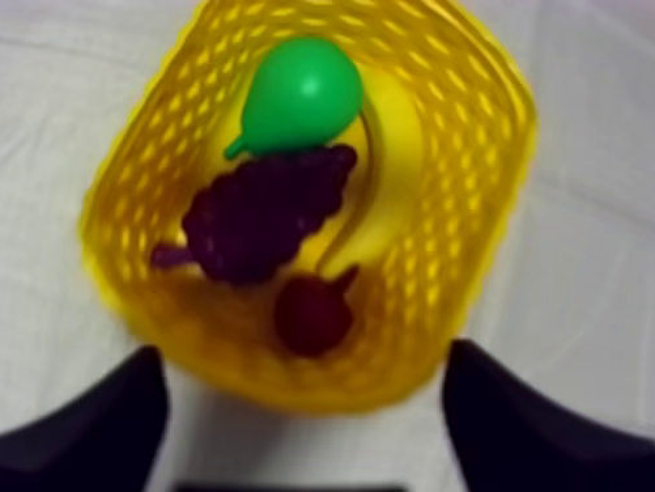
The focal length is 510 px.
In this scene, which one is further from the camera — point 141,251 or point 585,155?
point 585,155

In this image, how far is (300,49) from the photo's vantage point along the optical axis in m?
0.26

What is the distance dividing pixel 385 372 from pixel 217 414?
0.12 meters

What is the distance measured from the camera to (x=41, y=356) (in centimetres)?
28.0

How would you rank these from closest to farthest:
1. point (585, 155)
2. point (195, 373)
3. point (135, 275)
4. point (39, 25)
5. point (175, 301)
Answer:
point (195, 373)
point (135, 275)
point (175, 301)
point (39, 25)
point (585, 155)

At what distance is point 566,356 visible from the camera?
13.51 inches

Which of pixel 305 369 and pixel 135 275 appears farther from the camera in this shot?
pixel 305 369

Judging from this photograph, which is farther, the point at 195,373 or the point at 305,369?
the point at 305,369

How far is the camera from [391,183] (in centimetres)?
29.3

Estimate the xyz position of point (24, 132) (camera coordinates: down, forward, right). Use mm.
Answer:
(-74, 284, -198)

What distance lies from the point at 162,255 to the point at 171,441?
0.411 ft

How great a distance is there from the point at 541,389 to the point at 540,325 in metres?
0.05

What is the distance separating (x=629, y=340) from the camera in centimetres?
35.5

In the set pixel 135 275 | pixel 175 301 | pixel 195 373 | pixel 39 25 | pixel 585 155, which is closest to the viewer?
pixel 195 373

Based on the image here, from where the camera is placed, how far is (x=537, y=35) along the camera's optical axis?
354 mm

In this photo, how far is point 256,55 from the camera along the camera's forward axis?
0.875 ft

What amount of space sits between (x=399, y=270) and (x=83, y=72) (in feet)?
0.78

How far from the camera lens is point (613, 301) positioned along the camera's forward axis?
353 millimetres

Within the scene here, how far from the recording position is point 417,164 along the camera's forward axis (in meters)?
0.29

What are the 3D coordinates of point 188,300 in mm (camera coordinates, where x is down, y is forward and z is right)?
(29, 262, -73)

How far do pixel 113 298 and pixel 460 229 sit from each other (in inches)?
6.99

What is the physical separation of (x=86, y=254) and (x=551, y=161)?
1.028ft

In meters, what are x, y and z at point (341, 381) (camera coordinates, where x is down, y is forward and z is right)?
(0.065, 0.237, 0.007)
